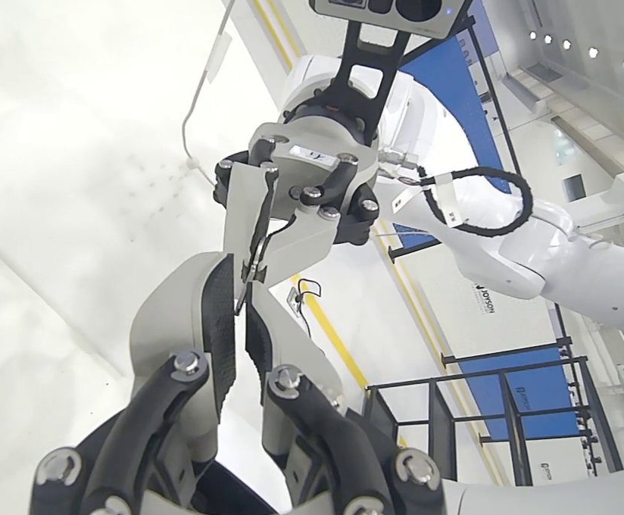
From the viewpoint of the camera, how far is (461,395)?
3677 mm

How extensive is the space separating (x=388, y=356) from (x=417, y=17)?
113.19 inches

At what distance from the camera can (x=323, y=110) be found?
0.25 m

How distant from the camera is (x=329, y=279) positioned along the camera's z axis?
2238mm

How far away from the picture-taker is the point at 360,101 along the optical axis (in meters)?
0.24

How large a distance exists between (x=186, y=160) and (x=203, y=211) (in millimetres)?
60

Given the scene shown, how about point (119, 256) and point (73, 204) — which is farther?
point (119, 256)

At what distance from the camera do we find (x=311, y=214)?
192 millimetres

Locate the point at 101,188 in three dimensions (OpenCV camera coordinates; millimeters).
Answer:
(-174, -59, 280)

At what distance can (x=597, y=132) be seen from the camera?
5530mm

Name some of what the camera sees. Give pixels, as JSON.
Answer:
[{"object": "small silver key", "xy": [248, 270]}]

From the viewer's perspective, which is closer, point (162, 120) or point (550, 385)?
point (162, 120)

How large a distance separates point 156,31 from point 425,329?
151.21 inches

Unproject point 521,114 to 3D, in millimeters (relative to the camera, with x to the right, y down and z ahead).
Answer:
(2917, -1994, 5700)

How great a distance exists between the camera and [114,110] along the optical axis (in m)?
0.32

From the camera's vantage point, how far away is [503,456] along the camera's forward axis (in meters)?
4.42

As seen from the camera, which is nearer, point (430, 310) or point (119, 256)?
point (119, 256)

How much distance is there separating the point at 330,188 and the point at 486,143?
3.00 metres
